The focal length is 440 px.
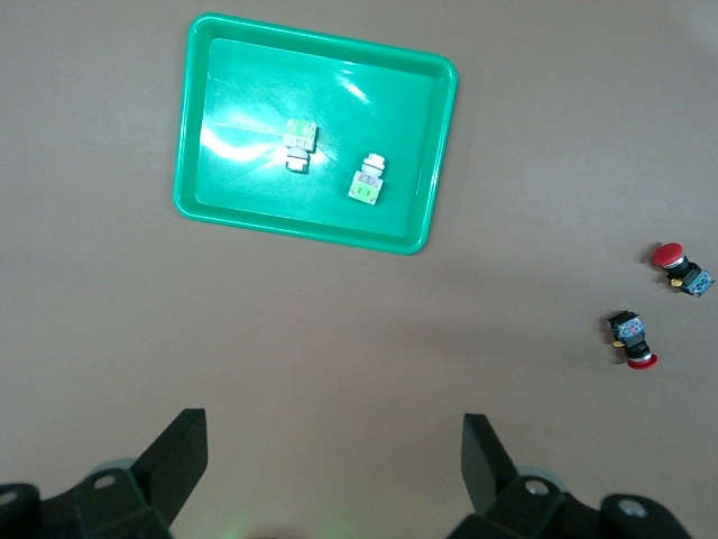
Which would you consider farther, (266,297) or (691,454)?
(691,454)

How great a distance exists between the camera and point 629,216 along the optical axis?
1.978 feet

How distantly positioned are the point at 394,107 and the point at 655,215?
15.53 inches

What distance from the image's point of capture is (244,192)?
58.6cm

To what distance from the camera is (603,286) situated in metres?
0.621

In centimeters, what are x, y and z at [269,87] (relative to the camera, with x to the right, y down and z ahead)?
(-12.0, -24.2, 56.1)

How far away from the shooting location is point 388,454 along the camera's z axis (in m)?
0.663

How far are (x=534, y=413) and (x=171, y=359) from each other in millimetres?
546

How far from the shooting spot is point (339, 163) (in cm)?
58.1

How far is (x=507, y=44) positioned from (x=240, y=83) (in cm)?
34.9

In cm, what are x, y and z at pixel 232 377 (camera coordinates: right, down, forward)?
(-18.9, 15.1, 63.3)

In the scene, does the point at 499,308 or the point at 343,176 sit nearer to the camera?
the point at 343,176

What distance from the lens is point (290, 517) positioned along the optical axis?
67.9 cm

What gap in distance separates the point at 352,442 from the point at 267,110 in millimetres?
490

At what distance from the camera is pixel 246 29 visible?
1.738 ft

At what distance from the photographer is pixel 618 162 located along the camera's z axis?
1.931ft

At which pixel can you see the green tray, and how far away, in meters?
(224, 201), 0.588 meters

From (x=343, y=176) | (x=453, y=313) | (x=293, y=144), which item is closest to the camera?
(x=293, y=144)
